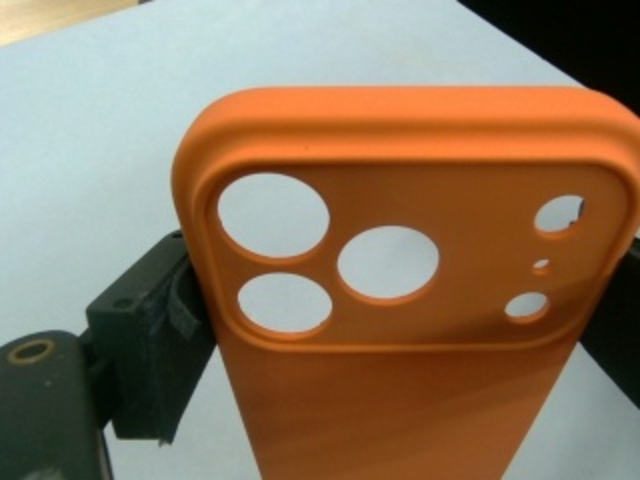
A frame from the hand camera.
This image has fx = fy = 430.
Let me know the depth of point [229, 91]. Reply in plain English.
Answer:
From the viewpoint of this photo, point [229, 91] is 32.0 centimeters away.
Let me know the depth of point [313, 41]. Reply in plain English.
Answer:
From the viewpoint of this photo, point [313, 41] is 37.1 centimeters away.
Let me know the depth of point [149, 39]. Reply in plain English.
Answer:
From the viewpoint of this photo, point [149, 39] is 33.1 centimeters away.
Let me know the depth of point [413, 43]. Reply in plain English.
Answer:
From the viewpoint of this photo, point [413, 43] is 39.9 centimeters away.
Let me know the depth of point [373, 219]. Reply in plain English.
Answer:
From the viewpoint of this photo, point [373, 219] is 6.4 centimeters away.
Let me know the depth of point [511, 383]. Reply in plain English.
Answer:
From the viewpoint of this photo, point [511, 383] is 8.7 centimeters away.
